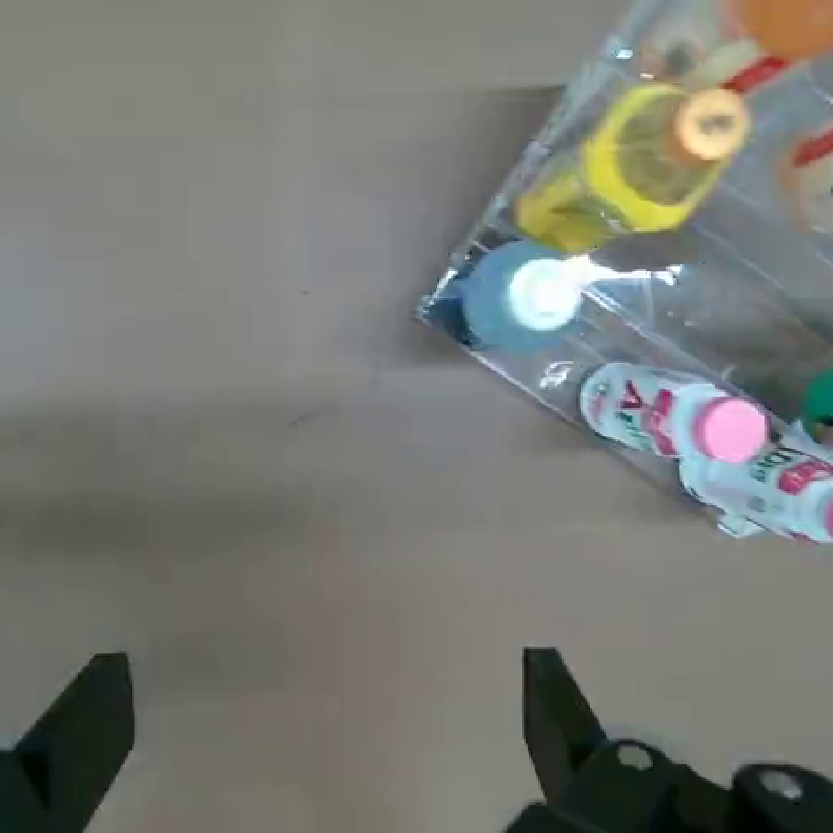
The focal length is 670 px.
<question>Relative to my gripper, is the yellow-capped bottle at pixel (x=658, y=151) on the left or the right?</question>
<answer>right</answer>
<question>Along the tool's pointing axis, how far past the tip is the yellow-capped bottle at pixel (x=658, y=151)? Roughly is fine.</question>
<answer>~154 mm</answer>
<question>From the end effector's own viewpoint, up or down to point at the yellow-capped bottle at pixel (x=658, y=151)?</question>
<answer>up</answer>
